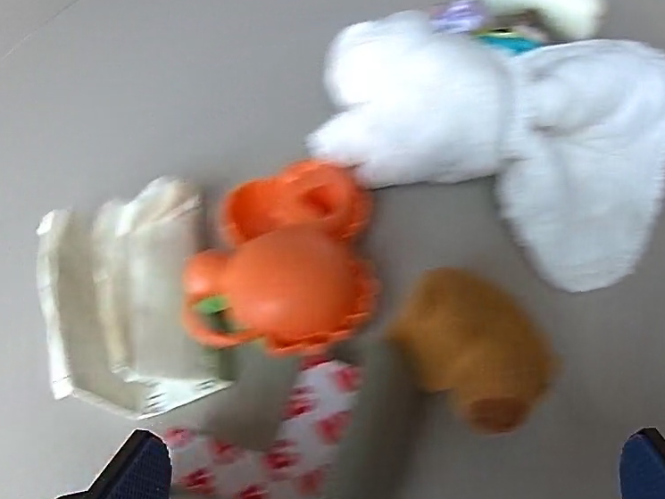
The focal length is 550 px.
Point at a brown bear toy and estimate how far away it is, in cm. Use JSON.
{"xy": [477, 352], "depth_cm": 13.4}
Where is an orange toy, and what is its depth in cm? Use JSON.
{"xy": [289, 271], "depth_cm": 15.0}
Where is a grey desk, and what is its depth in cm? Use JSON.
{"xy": [83, 113], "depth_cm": 24.7}
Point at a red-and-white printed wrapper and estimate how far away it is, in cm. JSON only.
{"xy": [280, 450], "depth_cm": 13.2}
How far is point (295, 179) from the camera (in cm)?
17.5
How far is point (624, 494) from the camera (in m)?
0.105
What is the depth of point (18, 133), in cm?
24.3
